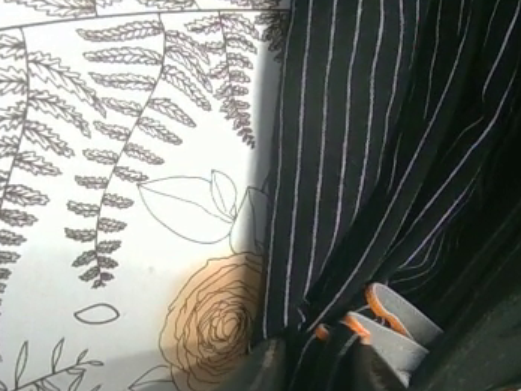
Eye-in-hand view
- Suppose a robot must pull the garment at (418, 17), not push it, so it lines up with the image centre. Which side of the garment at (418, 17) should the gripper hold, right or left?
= left
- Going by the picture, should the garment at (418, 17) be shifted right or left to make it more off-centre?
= right
